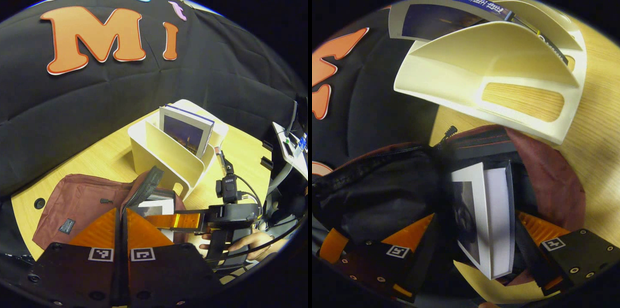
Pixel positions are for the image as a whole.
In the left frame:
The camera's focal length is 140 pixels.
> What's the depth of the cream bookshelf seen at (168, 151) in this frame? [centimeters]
About 43.7 cm
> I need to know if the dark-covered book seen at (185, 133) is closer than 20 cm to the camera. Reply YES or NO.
NO
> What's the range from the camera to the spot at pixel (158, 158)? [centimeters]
About 33.2 cm
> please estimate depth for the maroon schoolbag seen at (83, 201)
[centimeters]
About 31.3 cm
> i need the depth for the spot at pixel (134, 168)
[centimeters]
About 52.6 cm
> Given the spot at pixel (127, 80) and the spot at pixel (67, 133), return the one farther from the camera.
The spot at pixel (127, 80)
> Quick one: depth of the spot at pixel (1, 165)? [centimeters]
About 21.3 cm
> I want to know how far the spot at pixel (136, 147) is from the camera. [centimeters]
About 38.6 cm
